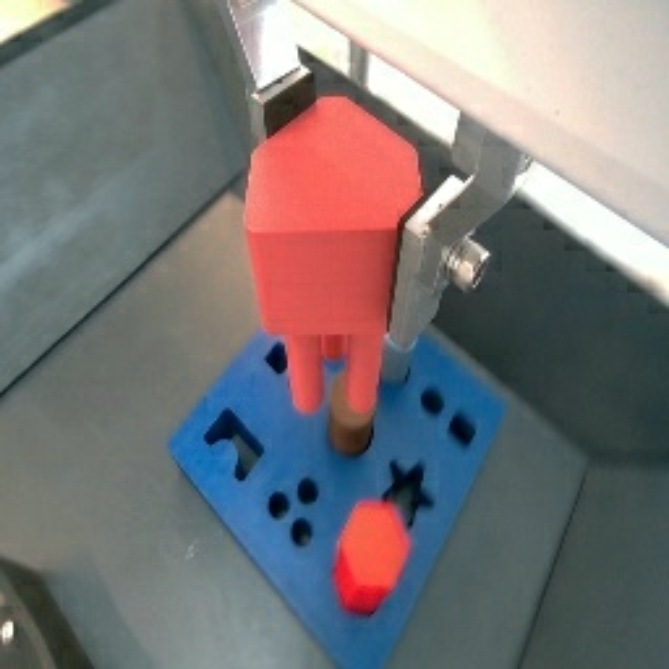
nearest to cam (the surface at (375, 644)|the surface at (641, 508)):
surface at (375, 644)
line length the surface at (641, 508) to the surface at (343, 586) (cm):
28
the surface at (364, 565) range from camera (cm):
24
